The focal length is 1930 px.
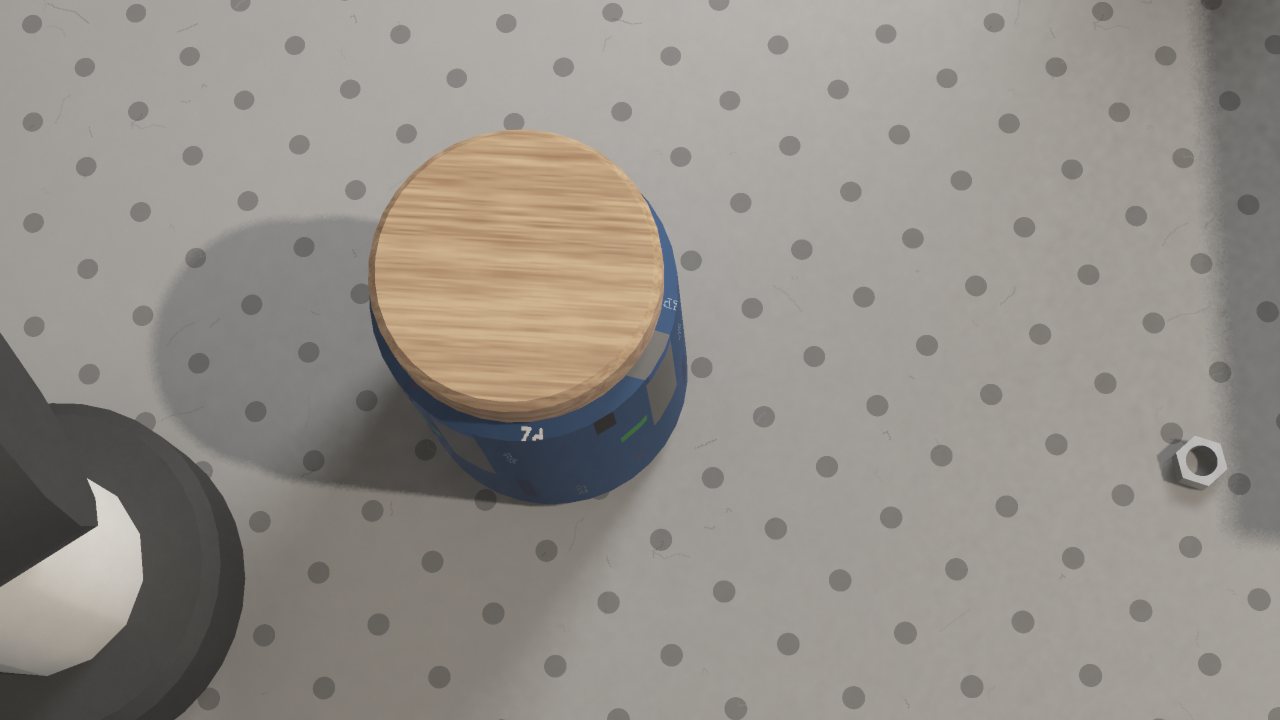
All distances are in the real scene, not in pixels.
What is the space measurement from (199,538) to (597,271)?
0.477 ft

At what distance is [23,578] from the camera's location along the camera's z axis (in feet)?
1.462

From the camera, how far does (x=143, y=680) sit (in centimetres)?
51.6

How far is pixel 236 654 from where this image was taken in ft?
1.811

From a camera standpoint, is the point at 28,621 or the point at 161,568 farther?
the point at 161,568

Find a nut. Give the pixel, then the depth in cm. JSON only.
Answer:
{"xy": [1210, 452], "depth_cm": 54.8}

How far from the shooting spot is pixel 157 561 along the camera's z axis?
525mm

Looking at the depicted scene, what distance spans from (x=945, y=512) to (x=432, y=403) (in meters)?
0.163

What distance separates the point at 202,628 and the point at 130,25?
20.0 centimetres

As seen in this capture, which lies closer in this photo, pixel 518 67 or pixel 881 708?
pixel 881 708

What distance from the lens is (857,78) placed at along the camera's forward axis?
58.7cm

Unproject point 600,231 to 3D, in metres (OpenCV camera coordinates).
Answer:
(-0.009, -0.031, 0.463)

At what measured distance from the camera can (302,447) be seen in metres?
0.567

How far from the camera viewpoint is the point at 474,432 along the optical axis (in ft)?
1.549

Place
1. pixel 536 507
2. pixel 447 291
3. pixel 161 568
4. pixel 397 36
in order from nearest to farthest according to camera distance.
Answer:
pixel 447 291
pixel 161 568
pixel 536 507
pixel 397 36

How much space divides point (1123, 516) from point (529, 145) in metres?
0.206

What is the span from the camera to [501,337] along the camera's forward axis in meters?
0.458

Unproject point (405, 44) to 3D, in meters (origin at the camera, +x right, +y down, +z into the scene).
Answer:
(-0.073, -0.098, 0.598)
